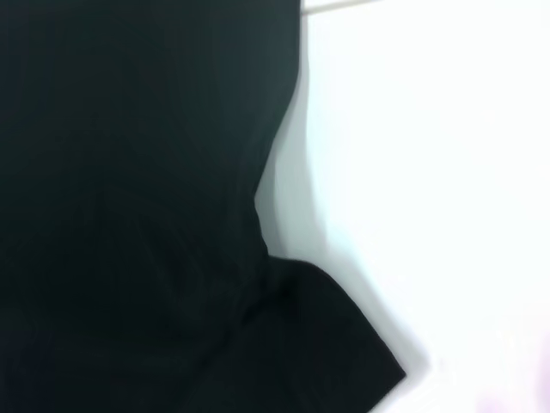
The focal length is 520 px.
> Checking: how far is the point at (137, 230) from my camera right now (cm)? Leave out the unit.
29.4
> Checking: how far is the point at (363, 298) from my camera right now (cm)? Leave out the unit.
24.8
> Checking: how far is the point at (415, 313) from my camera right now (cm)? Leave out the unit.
23.9
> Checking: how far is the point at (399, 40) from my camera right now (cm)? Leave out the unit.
29.1
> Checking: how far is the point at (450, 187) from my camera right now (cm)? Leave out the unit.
25.4
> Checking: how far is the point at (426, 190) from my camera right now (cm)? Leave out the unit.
25.7
